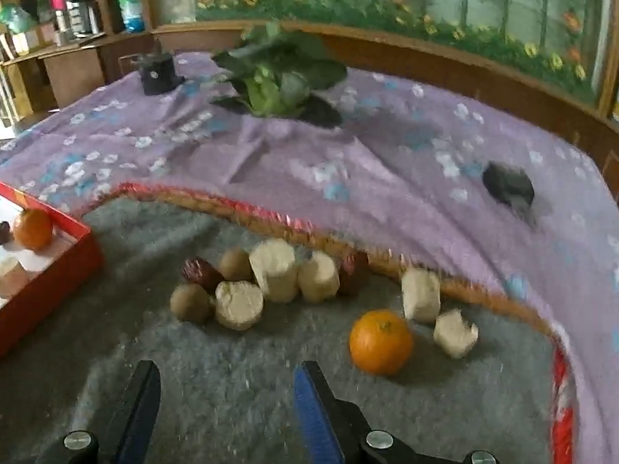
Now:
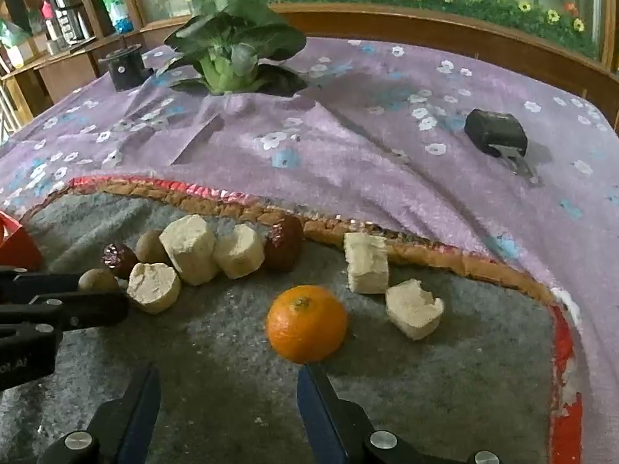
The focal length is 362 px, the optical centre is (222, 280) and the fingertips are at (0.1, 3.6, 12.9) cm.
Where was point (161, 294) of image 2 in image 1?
[255, 312]
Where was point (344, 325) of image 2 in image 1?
[411, 345]
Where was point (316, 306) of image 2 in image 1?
[396, 329]
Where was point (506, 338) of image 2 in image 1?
[521, 359]
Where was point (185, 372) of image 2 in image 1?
[280, 381]
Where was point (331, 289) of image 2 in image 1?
[395, 314]
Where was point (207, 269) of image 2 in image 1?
[290, 291]
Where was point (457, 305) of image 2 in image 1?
[485, 332]
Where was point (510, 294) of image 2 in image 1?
[523, 325]
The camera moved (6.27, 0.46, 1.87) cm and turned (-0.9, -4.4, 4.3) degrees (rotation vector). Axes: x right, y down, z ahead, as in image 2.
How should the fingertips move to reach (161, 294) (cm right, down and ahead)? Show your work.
In image 1: (255, 312)
Lens distortion: small
Without the rotation = (255, 312) rotated by (0.9, 4.4, -4.3) degrees = (285, 303)
Shift in x = 285 - 161 = 124 px
Pixels from centre = 285 - 222 = 63 px
Depth = (focal length * move right - pixels from centre * move ahead) / shift = (362 * 6.27 - 63 * 1.87) / 124 = (2269.74 - 117.81) / 124 = 2151.93 / 124 = 17.4 cm
Right of the camera = (x - centre x) * depth / focal length = (161 - 222) * 17.4 / 362 = -2.9 cm
Down from the camera = (y - centre y) * depth / focal length = (294 - 280) * 17.4 / 362 = 0.7 cm
Offset = (right, down, depth) - fingertips = (-2.9, 0.7, 17.4) - (0.1, 3.6, 12.9) = (-3.0, -2.9, 4.5) cm
Between the fingers? no
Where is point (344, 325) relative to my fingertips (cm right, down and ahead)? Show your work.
In image 1: (411, 345)
Lens distortion: too large to triangulate
Estimated depth ~ 13.9 cm
Right of the camera ~ 4.9 cm
Down from the camera ~ 1.8 cm
Offset = (right, down, depth) - fingertips = (4.9, 1.8, 13.9) - (0.1, 3.6, 12.9) = (4.8, -1.8, 1.0) cm
Between the fingers? maybe
